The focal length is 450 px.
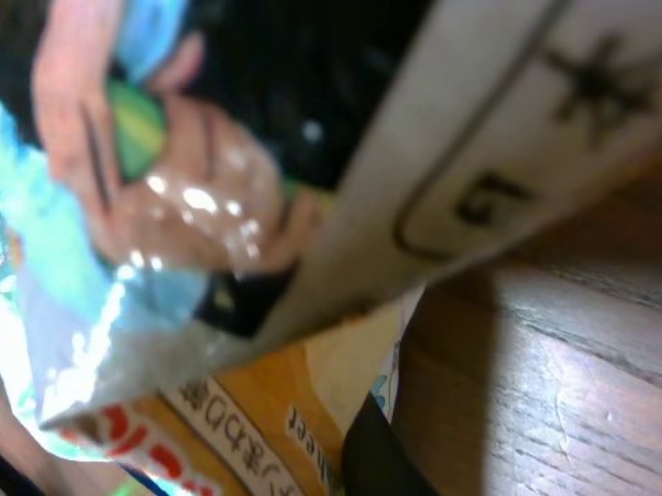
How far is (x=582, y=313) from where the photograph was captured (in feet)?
0.29

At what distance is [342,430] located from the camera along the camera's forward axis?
67 mm

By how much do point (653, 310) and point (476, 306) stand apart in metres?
0.03

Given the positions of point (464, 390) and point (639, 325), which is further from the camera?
point (464, 390)

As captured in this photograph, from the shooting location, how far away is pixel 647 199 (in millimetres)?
75

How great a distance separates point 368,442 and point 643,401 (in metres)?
0.06

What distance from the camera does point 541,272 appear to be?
8.9 centimetres

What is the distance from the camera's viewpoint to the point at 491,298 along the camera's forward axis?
0.316ft

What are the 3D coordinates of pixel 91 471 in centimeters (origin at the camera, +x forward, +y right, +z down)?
(31.4, -17.3, 16.2)

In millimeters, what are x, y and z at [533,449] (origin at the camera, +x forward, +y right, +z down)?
(107, 47, 47)

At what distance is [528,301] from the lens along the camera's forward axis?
0.302ft

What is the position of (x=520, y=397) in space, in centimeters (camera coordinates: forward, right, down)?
(10.3, 4.3, 3.4)

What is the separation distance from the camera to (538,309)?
0.09 meters

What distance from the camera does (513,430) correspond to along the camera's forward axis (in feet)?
0.35

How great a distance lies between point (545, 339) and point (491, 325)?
1.1cm

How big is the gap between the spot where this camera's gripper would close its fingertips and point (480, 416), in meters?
0.04

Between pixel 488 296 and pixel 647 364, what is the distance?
0.03 m

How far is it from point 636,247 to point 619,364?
0.03 meters

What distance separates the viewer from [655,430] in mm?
90

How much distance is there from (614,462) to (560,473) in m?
0.01

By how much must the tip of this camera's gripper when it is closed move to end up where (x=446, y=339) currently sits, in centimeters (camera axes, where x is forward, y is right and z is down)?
(1.2, 3.2, -1.3)

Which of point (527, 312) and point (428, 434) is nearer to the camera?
point (527, 312)

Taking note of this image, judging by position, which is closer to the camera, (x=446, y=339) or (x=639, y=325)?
(x=639, y=325)
